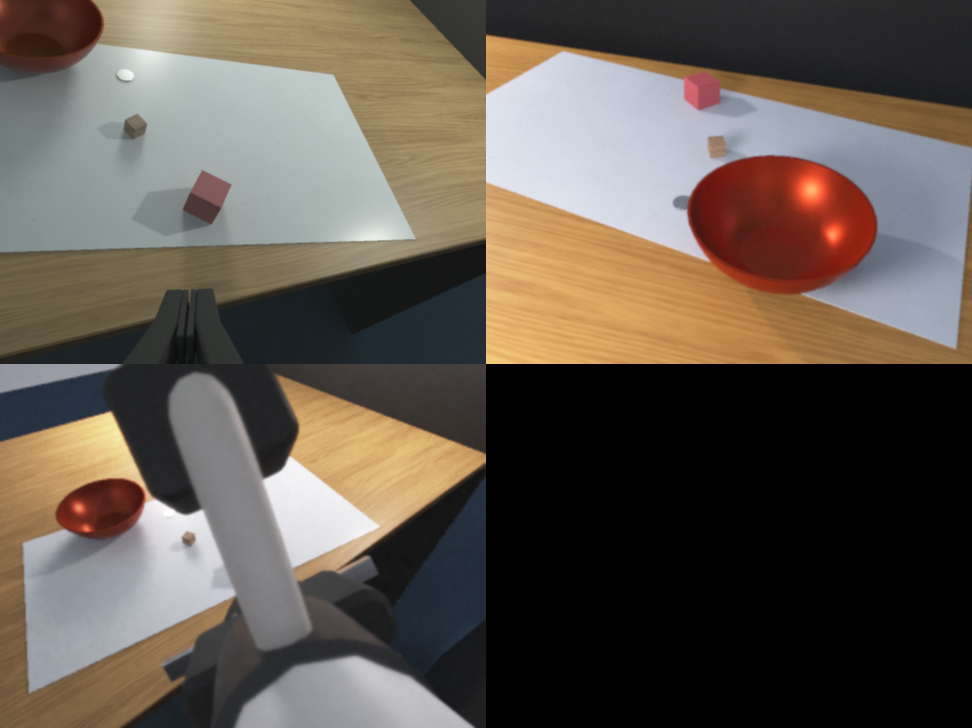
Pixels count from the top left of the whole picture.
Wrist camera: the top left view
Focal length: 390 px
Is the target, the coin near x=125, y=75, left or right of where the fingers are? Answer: left
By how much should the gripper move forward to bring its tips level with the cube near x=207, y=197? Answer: 0.259 m
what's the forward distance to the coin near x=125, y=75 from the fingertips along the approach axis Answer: 0.410 m
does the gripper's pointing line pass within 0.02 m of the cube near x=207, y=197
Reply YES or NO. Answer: YES
